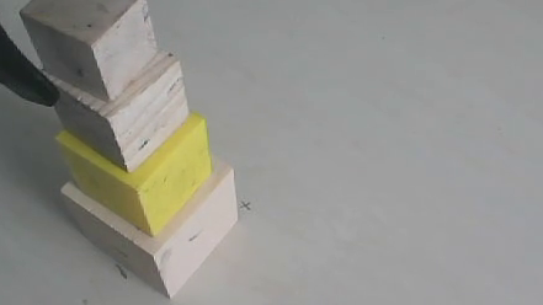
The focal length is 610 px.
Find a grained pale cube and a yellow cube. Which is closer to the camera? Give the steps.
Grained pale cube: at (88, 22), depth ≈ 27.0 cm
Yellow cube: at (148, 194), depth ≈ 34.7 cm
Comparison: 27.0 < 34.7
Closer: grained pale cube
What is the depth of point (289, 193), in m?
0.50
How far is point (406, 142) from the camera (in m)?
0.53
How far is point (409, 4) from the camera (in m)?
0.62
